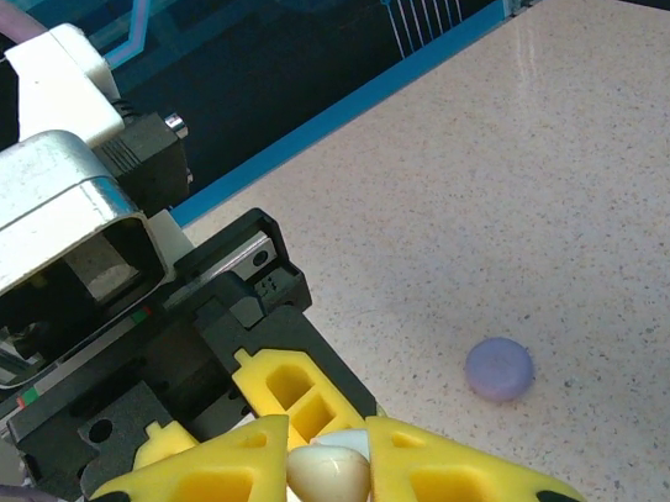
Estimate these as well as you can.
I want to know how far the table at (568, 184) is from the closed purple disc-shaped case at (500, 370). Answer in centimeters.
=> about 22.0 cm
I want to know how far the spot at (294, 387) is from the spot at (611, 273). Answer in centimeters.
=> about 36.1 cm
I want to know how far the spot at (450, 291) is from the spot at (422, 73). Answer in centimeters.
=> about 40.5 cm
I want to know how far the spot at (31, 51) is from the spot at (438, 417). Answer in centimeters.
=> about 35.4 cm
